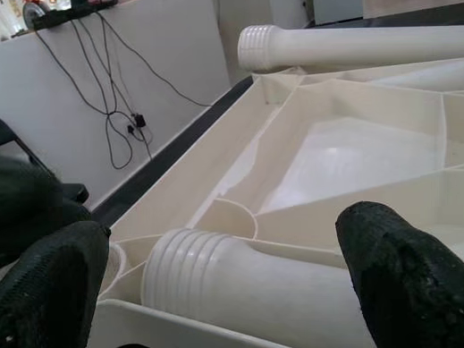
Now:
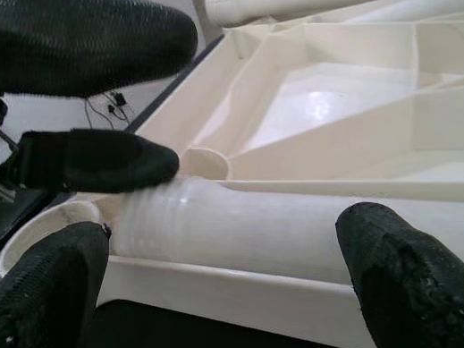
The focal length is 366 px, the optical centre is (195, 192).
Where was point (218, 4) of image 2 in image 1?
[250, 52]
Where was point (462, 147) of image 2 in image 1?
out of view
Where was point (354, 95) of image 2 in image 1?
[379, 157]
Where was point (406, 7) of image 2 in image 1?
[434, 75]
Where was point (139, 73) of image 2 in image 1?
moved
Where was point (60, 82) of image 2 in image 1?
moved
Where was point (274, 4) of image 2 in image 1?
[304, 56]
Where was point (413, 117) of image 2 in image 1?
[440, 192]
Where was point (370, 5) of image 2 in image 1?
[399, 68]
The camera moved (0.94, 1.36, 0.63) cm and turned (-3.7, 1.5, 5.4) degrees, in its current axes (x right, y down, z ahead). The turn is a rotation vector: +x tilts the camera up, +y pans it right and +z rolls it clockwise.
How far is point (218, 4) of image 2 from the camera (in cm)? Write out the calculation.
Same point in image 1: (250, 52)
Lens distortion: small
Corrected for the turn = (250, 52) rotated by (3.7, -1.5, -5.4) degrees = (227, 20)
Parallax in y = 20 - 4 = 16 px
Pixels from centre = 20 - 192 = -172 px
Depth = (focal length · move down - pixels from centre · move ahead) / parallax = (366 · 1.36 - (-172) · 0.63) / 16 = (497.76 - (-108.36)) / 16 = 606.12 / 16 = 37.9 cm
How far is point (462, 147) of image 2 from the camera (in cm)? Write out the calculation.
Same point in image 1: out of view, so can't triangulate
Depth by eye ≈ 17.4 cm
